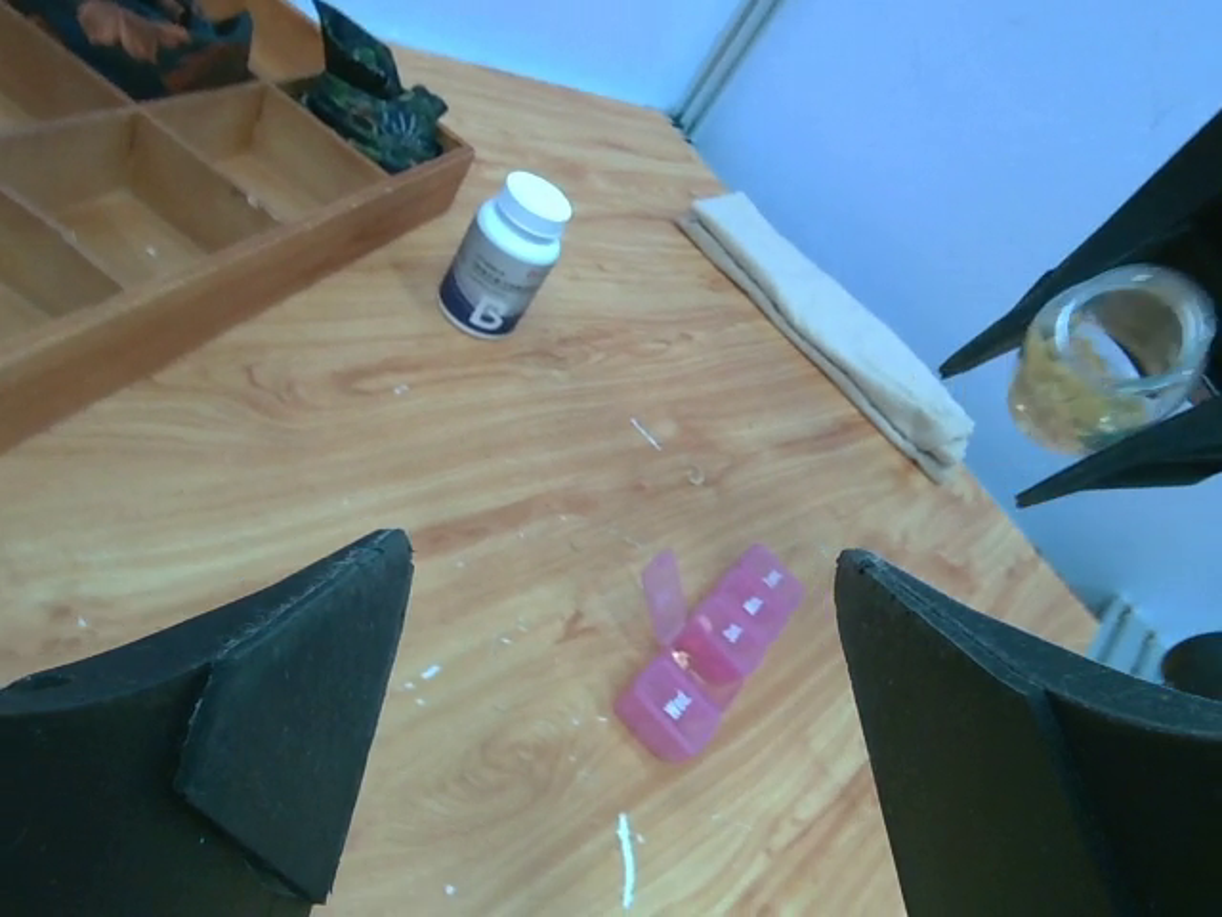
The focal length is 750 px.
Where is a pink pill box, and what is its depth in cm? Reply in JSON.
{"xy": [676, 698], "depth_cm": 32.6}
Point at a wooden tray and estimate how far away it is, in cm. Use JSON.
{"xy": [159, 220], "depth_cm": 35.6}
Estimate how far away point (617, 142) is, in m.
0.738
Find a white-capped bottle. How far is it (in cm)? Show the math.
Pixel: (506, 256)
Edge pixels: (466, 330), (546, 182)
Apparent size = sqrt((546 - 466)**2 + (330 - 182)**2) = 168 px
True size ~ 9.4 cm
Depth = focal length * true size / apparent size = 750 * 9.4 / 168 = 42.0 cm
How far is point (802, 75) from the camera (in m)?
0.842
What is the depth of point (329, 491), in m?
0.323
